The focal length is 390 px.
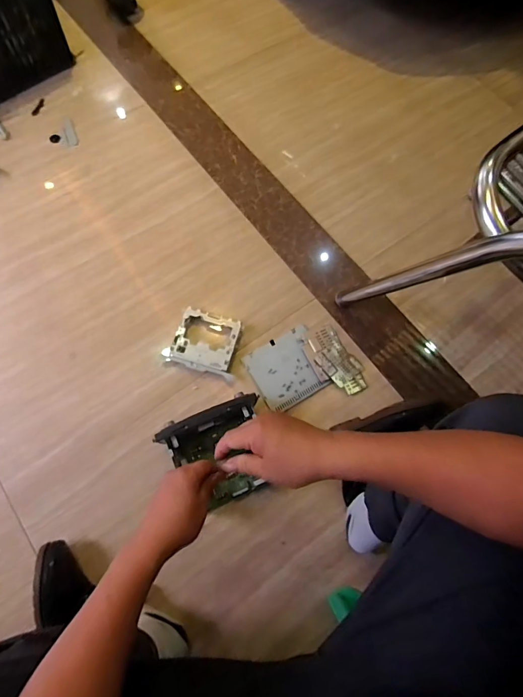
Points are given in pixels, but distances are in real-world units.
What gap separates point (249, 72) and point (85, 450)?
4.204 feet

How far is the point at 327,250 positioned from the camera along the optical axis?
1.045 meters

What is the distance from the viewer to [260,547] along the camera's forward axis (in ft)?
2.665

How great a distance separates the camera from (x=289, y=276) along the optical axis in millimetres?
1018

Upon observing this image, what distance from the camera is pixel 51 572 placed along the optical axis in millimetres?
708

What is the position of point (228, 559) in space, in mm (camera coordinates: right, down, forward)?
(-67, 422, 797)

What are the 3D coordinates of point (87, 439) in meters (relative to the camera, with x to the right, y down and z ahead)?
(-0.377, 0.197, 0.852)

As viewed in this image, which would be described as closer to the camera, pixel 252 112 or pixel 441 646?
pixel 441 646

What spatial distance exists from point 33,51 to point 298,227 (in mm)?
965

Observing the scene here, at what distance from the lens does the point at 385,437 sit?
15.46 inches

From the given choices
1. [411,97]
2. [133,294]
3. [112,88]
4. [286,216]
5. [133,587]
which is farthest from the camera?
[411,97]

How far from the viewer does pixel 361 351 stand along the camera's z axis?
0.970 m

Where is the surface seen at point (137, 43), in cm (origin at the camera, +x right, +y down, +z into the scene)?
(-42.0, -103.2, 129.2)

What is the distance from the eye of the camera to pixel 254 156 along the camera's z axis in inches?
44.67

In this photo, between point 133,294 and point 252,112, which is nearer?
point 133,294

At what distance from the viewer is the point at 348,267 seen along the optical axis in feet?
3.408

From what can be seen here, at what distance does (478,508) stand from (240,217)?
34.57 inches

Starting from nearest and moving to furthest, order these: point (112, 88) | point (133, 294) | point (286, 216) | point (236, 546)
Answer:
1. point (236, 546)
2. point (133, 294)
3. point (286, 216)
4. point (112, 88)

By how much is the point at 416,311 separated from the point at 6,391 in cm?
100.0

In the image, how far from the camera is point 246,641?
29.65 inches

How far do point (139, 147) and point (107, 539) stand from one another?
103.3cm

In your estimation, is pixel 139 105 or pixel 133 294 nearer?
pixel 133 294

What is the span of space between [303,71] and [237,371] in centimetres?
106.8
